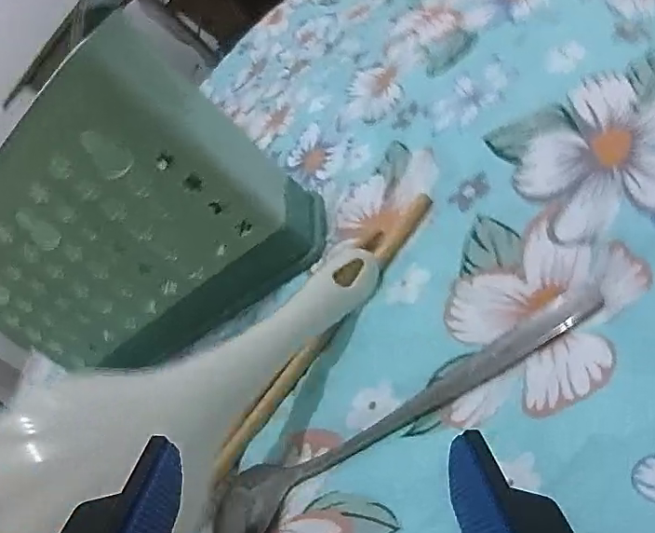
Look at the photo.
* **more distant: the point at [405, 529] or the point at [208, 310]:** point at [208, 310]
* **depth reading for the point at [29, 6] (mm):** 1752
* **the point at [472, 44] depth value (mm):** 269
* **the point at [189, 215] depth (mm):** 264
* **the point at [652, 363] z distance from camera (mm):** 120
